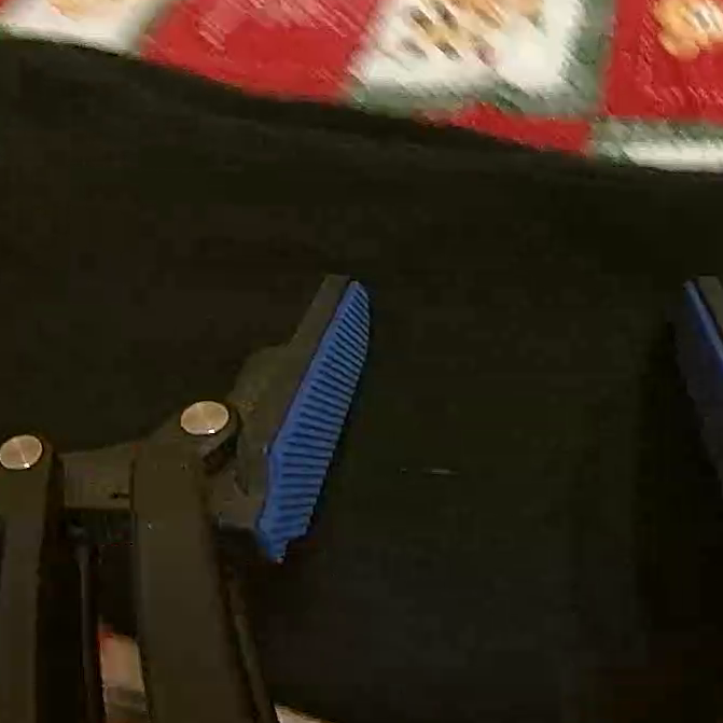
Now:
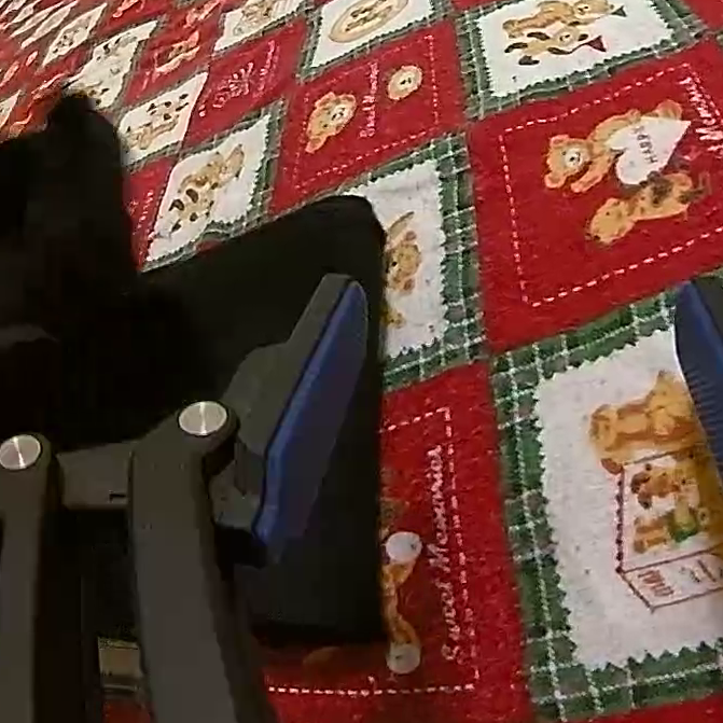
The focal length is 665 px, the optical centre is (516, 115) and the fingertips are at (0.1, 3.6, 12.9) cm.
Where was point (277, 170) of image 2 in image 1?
[614, 54]
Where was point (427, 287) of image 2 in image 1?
out of view
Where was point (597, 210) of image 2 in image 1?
out of view
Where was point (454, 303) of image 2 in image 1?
out of view
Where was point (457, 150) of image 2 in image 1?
out of view
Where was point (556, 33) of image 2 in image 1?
out of view
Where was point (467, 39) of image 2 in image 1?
out of view
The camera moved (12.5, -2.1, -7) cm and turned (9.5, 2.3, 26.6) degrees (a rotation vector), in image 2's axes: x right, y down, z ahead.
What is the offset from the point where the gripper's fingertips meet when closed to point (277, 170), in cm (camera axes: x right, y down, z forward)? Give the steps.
Same point in image 1: (614, 54)
Lens distortion: small
Without the rotation = (614, 54) rotated by (-9.5, -2.3, -26.6) degrees = (575, 130)
Parallax in x = 575 - 277 = 298 px
Pixels from centre = 575 - 516 = 59 px
Depth = (focal length * move right - pixels from centre * move ahead) / parallax = (665 * 12.5 - 59 * (-7)) / 298 = (8312.5 - (-413)) / 298 = 8725.5 / 298 = 29.3 cm
Right of the camera: about -11.0 cm
Down from the camera: about 2.6 cm
Offset = (right, down, depth) - fingertips = (-11.0, 2.6, 29.3) - (0.1, 3.6, 12.9) = (-11.1, -1.0, 16.4) cm
Would closing now pinch that exact spot? no
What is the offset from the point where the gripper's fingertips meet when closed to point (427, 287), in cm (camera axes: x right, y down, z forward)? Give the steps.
Same point in image 1: out of view, so can't triangulate
Depth by eye: about 19.4 cm
Right of the camera: about -2.7 cm
Down from the camera: about 5.2 cm
Offset = (right, down, depth) - fingertips = (-2.7, 5.2, 19.4) - (0.1, 3.6, 12.9) = (-2.8, 1.6, 6.5) cm
Would closing now pinch that exact spot? no
